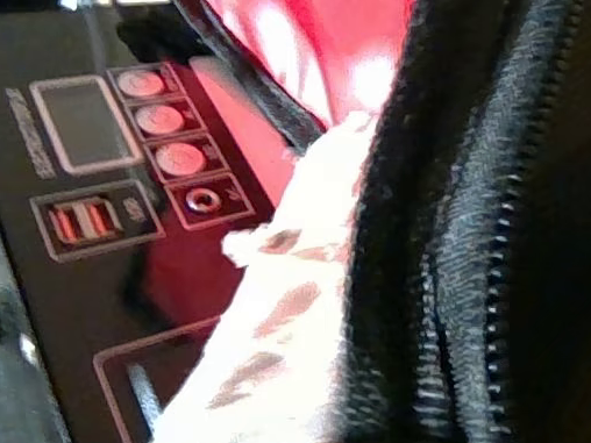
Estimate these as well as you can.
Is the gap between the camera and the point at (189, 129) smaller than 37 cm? Yes
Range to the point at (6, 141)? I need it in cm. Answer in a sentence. The estimated depth of the point at (6, 141) from the camera is 24.4 cm.
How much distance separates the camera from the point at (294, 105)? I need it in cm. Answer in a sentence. From the viewpoint of this photo, the point at (294, 105) is 25.3 cm away.
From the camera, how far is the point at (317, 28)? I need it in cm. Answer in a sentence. The point at (317, 28) is at a depth of 23.5 cm.
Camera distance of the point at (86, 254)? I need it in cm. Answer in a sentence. The point at (86, 254) is at a depth of 22.8 cm.
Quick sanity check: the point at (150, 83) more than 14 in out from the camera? No
